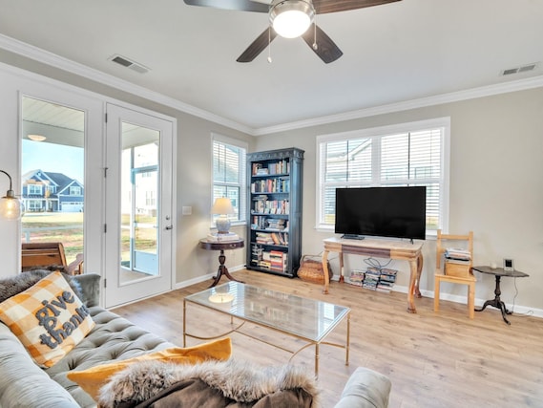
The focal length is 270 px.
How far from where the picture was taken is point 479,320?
286cm

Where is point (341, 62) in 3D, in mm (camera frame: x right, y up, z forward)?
(677, 1378, 2688)

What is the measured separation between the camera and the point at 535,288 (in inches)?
118

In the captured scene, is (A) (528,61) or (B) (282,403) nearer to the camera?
(B) (282,403)

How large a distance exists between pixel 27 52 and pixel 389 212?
13.6 ft

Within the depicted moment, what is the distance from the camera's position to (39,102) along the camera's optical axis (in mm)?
2506

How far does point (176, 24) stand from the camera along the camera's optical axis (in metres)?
2.12

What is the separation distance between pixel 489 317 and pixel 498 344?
25.6 inches

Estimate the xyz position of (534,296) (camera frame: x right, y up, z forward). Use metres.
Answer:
(2.85, -1.00, 3.01)

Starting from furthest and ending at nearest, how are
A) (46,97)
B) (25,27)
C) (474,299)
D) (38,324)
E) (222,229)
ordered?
(222,229), (474,299), (46,97), (25,27), (38,324)

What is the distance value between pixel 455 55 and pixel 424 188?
1.44 meters

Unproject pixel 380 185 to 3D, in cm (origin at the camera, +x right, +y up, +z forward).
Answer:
(155, 26, 395)

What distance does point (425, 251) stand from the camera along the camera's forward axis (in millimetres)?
3590

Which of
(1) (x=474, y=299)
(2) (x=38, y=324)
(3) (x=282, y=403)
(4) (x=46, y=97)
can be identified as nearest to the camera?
(3) (x=282, y=403)

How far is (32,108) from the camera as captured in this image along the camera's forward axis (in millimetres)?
2464

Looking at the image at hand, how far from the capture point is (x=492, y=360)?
214 centimetres

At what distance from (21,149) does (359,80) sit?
133 inches

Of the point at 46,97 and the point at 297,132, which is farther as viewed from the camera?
the point at 297,132

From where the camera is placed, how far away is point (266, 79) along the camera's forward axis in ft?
10.0

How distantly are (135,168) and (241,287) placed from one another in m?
1.93

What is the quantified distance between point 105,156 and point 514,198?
179 inches

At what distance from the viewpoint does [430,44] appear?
2375 millimetres

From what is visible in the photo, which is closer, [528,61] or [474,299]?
[528,61]
